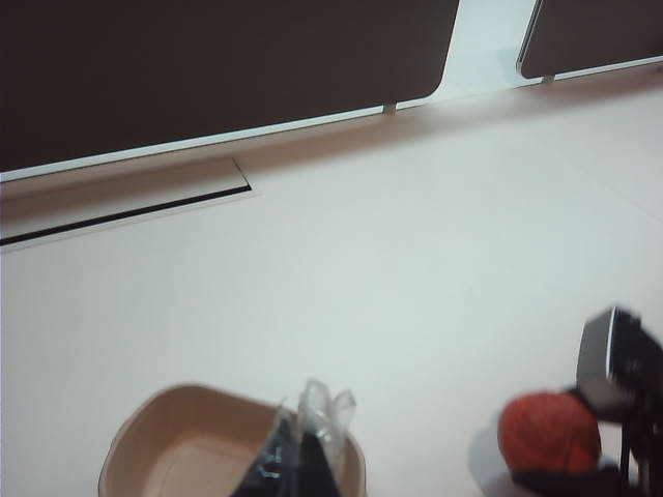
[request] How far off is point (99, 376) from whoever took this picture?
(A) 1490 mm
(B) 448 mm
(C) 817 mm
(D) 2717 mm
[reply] B
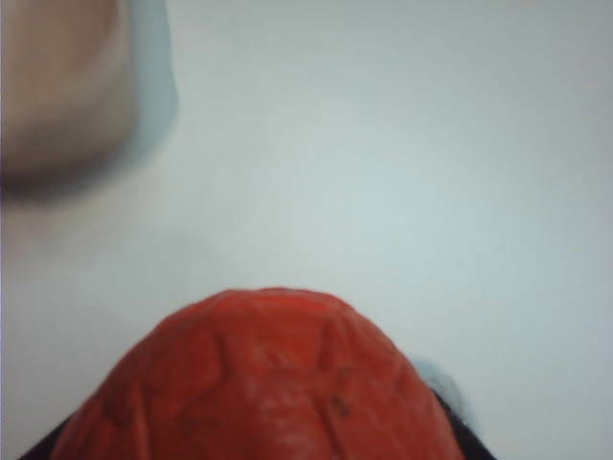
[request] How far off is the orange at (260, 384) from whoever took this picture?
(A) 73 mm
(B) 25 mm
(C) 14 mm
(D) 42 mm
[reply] A
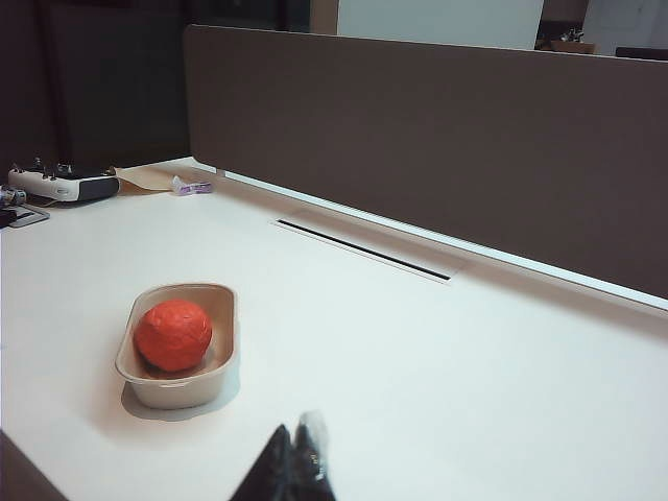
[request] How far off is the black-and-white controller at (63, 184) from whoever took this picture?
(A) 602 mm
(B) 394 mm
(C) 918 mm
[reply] C
